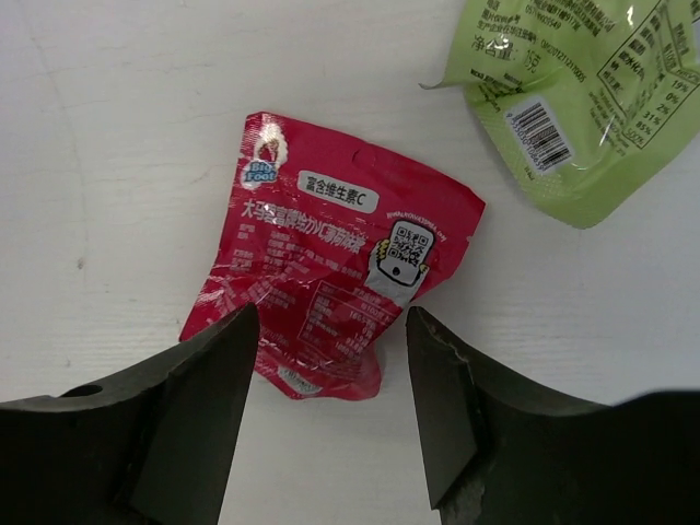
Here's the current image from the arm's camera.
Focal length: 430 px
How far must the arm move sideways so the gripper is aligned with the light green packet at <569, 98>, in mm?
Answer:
Estimate: 70 millimetres to the right.
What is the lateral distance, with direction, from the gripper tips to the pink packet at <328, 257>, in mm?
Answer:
1 millimetre to the left, roughly.
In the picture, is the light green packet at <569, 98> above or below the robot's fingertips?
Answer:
The light green packet at <569, 98> appears above the robot's fingertips in the picture.
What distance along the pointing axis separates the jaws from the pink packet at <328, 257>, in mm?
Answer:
Roughly 12 millimetres ahead of the tips.
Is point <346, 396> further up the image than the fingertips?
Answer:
No.
